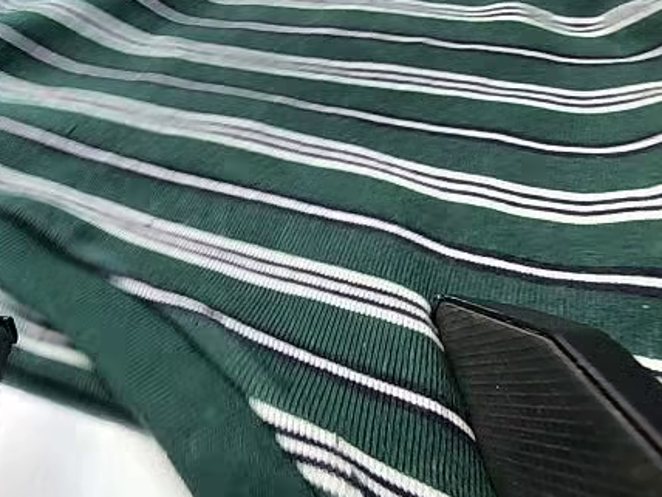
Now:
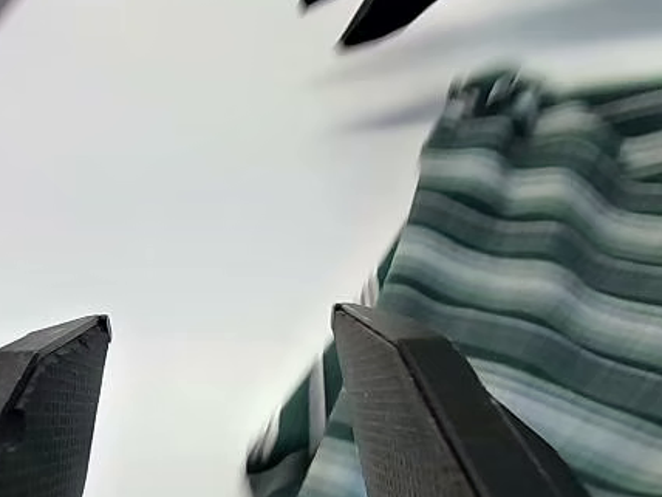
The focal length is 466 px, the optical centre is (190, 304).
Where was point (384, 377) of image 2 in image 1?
on the gripper
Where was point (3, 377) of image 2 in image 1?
on the gripper
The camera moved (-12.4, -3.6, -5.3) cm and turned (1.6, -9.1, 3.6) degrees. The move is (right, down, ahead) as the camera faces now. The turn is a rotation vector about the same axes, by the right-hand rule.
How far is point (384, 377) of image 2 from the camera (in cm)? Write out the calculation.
In image 1: it moves with the camera, so can't triangulate
Estimated depth ≈ 7.5 cm
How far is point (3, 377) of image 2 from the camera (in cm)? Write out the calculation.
In image 1: it moves with the camera, so can't triangulate
Estimated depth ≈ 6.9 cm
